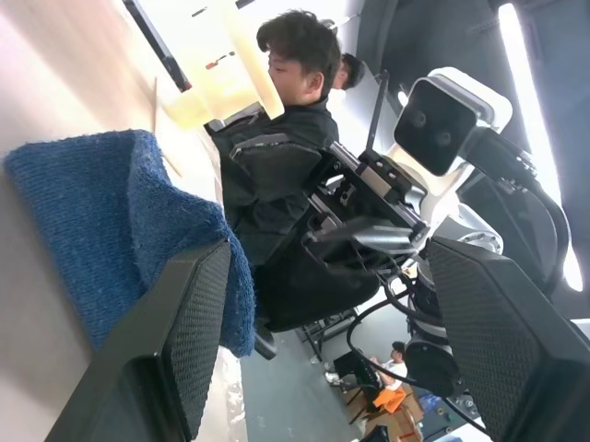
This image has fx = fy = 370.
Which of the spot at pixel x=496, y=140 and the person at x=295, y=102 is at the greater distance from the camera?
person at x=295, y=102

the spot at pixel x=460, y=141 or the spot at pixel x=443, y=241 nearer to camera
spot at pixel x=443, y=241

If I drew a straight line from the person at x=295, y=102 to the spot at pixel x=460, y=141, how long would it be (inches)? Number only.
31.7

